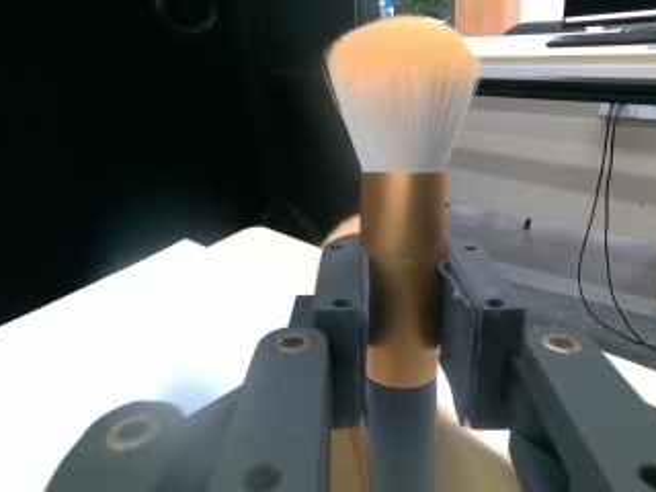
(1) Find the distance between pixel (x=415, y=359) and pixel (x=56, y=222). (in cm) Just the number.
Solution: 131.2
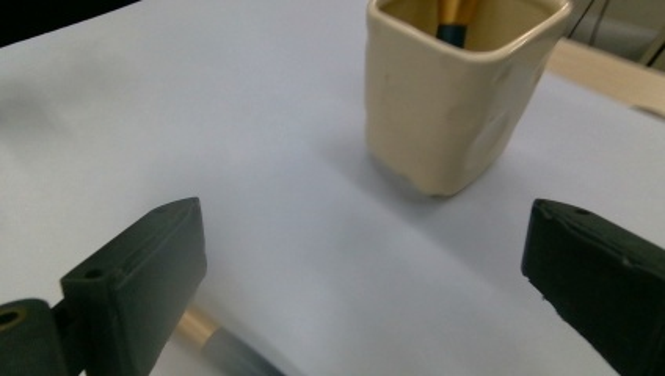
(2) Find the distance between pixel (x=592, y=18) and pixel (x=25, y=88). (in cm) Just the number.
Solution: 154.4
